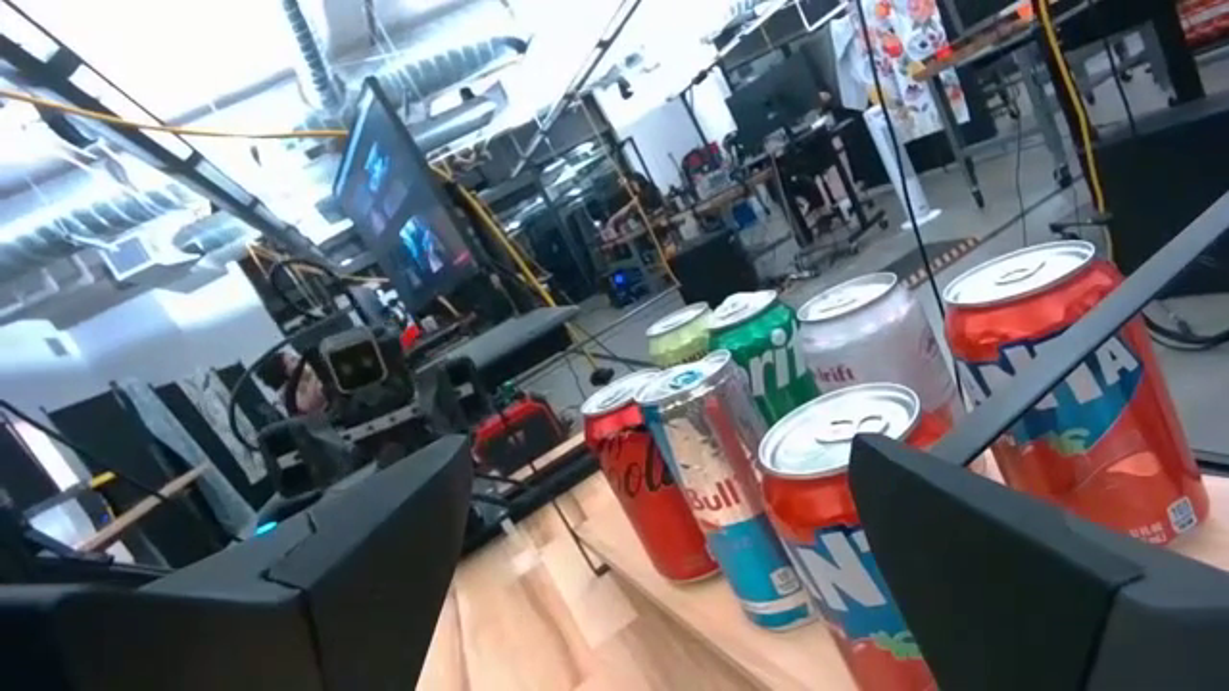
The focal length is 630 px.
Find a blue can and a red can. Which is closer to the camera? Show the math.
Blue can: at (701, 415), depth ~ 28.9 cm
Red can: at (1095, 452), depth ~ 24.0 cm
Compare the depths: 24.0 < 28.9
Closer: red can
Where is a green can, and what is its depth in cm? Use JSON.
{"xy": [753, 327], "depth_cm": 40.5}
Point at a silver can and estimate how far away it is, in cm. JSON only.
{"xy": [868, 342], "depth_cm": 31.8}
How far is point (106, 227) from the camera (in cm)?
395.7
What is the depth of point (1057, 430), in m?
0.24
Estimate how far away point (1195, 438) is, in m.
1.38
